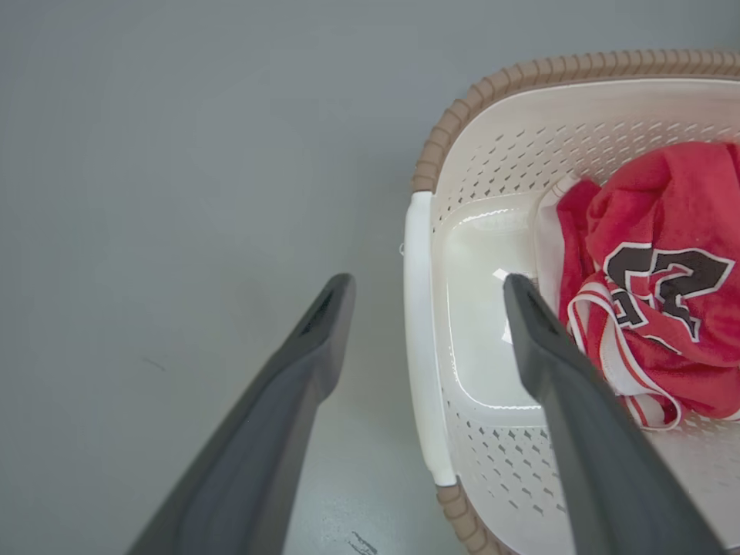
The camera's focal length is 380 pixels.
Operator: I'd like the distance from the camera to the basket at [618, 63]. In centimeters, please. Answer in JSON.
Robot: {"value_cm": 15.6}
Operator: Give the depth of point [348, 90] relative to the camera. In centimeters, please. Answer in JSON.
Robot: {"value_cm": 31.0}
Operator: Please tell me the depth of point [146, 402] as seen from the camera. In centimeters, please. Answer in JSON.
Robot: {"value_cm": 31.7}
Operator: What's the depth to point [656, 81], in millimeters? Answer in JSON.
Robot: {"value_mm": 162}
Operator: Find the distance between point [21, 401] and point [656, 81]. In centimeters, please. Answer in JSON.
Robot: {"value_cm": 47.0}
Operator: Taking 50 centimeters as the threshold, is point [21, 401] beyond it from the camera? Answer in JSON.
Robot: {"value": false}
